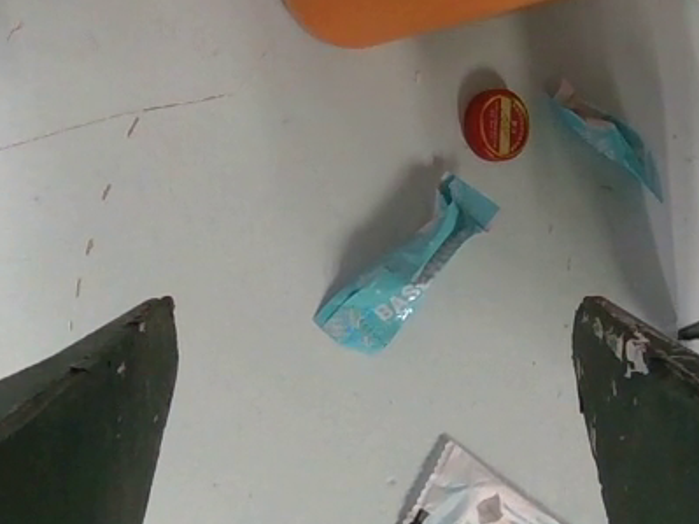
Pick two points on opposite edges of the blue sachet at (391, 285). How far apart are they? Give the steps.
True size ≈ 7.0 cm
Edges: (338, 342), (479, 193)
Apparent size = √((479 - 338)² + (342 - 193)²) = 205 px
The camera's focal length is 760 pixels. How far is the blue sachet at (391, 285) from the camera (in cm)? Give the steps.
Depth = focal length · true size / apparent size = 760 · 7.0 / 205 = 26.0 cm
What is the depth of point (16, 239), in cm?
19.4
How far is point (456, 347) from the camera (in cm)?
27.2
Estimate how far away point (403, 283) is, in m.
0.243
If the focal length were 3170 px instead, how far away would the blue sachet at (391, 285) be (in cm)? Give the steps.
Depth = focal length · true size / apparent size = 3170 · 7.0 / 205 = 108.2 cm
